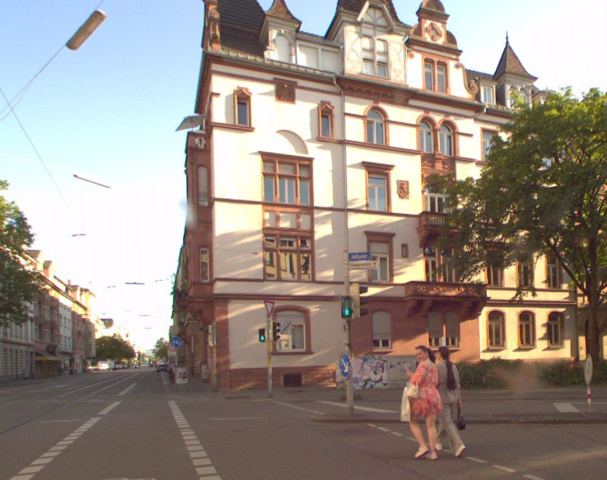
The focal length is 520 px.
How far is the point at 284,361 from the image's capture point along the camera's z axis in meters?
27.7

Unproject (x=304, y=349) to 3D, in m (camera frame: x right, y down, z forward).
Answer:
(0.14, 5.82, 28.48)

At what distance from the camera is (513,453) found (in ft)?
23.6

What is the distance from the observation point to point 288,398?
70.3ft

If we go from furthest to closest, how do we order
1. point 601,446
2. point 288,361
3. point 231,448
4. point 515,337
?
1. point 515,337
2. point 288,361
3. point 231,448
4. point 601,446

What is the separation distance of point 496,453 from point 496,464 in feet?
2.67

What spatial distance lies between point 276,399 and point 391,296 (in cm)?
1112

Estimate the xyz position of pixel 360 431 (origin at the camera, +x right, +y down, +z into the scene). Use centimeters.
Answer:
(117, 383, 1028)

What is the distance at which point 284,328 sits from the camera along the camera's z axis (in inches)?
919

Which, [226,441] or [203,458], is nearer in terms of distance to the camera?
[203,458]

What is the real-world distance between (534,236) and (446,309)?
36.8 ft

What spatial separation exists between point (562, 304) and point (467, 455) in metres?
29.7

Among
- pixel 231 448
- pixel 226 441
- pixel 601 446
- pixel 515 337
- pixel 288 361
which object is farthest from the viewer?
pixel 515 337

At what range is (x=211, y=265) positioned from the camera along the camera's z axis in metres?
29.6

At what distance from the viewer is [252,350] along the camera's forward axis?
2749 centimetres

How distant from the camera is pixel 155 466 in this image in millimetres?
7592

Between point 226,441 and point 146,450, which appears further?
point 226,441

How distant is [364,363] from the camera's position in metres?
24.2

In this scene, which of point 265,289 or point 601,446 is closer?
point 601,446

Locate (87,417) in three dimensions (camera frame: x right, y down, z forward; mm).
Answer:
(-6222, 5141, 15910)

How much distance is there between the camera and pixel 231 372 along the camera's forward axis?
26902mm

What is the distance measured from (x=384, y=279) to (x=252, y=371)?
9251 millimetres

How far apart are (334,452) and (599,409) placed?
847 cm
